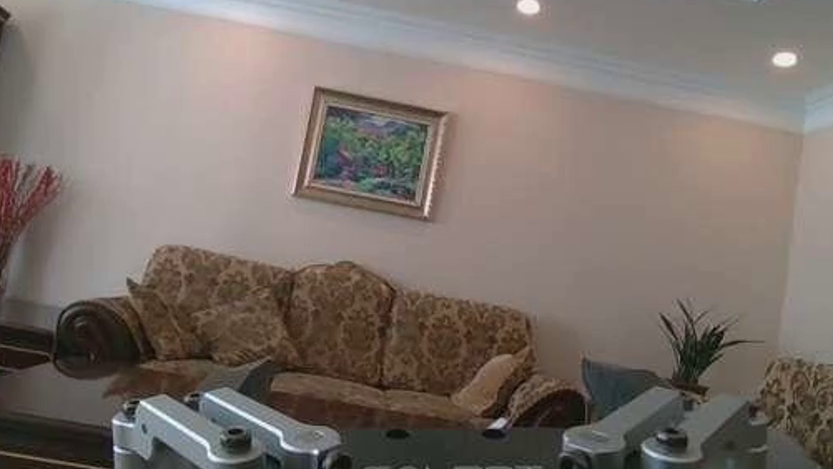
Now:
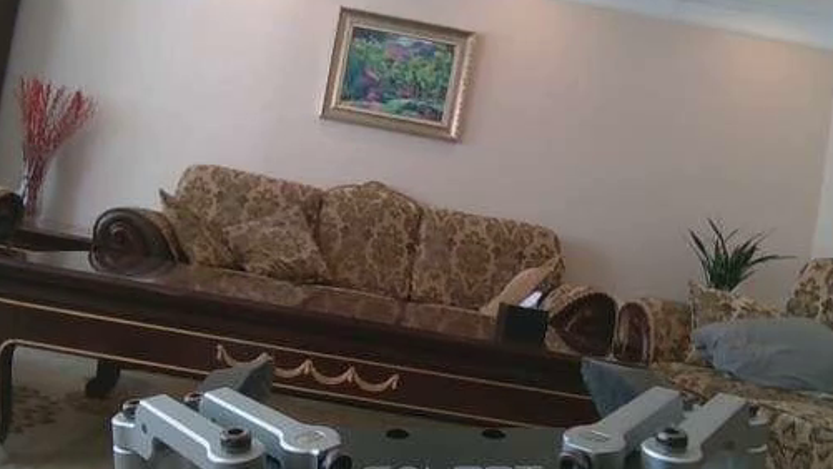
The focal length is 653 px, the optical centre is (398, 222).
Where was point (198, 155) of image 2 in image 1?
[169, 235]
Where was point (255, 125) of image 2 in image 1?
[227, 203]
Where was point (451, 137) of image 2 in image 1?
[424, 216]
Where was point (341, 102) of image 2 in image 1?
[314, 180]
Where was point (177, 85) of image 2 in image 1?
[149, 162]
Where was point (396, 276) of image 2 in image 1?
[367, 361]
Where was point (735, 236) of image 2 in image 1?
[705, 318]
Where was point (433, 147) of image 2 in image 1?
[405, 226]
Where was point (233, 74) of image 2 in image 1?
[206, 151]
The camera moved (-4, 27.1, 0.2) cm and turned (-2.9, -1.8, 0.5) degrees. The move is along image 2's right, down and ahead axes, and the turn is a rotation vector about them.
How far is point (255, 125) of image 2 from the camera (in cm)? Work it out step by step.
Same point in image 1: (227, 203)
Lens distortion: small
With the camera's turn undone = (227, 203) rotated by (2.9, 1.8, -0.5) degrees = (248, 172)
Parallax in y = 172 − 125 = 47 px
Pixels from centre = 172 − 222 = -50 px
Depth = (focal length × move down − pixels from centre × move ahead) ÷ parallax = (653 × 27.1 − (-50) × 0.2) ÷ 47 = (17696.3 − (-10)) ÷ 47 = 17706.3 ÷ 47 = 376.7 cm
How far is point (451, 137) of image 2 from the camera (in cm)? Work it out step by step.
Same point in image 1: (424, 216)
Lens distortion: small
With the camera's turn undone = (424, 216) rotated by (2.9, 1.8, -0.5) degrees = (444, 183)
Parallax in y = 183 − 137 = 46 px
Pixels from centre = 183 − 222 = -39 px
Depth = (focal length × move down − pixels from centre × move ahead) ÷ parallax = (653 × 27.1 − (-39) × 0.2) ÷ 46 = (17696.3 − (-7.8)) ÷ 46 = 17704.1 ÷ 46 = 384.9 cm
